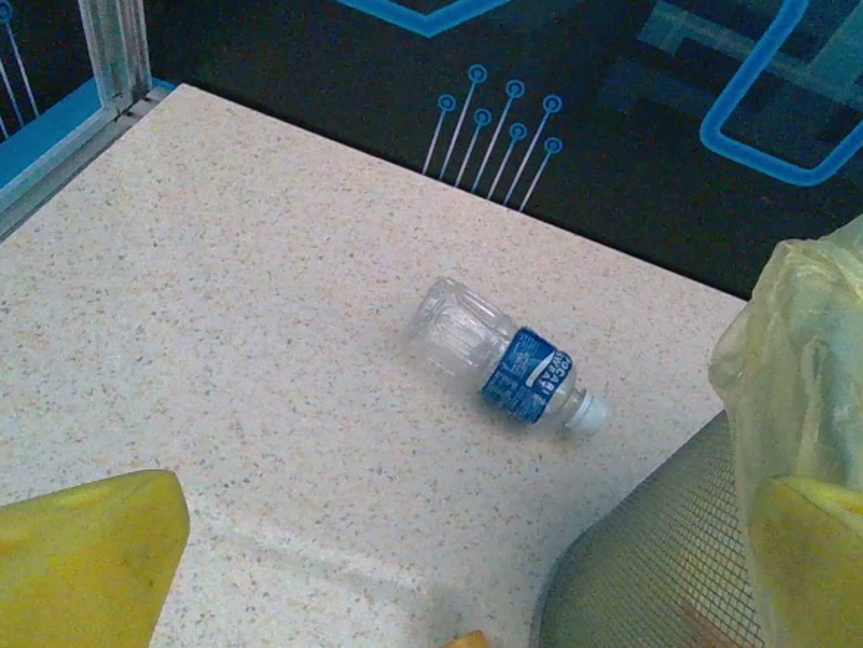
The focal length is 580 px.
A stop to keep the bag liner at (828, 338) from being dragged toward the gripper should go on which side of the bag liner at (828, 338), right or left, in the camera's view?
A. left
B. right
A

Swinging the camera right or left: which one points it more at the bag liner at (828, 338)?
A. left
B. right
B

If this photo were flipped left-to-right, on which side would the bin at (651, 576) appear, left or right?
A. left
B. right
A

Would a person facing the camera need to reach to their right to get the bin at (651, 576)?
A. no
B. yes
A

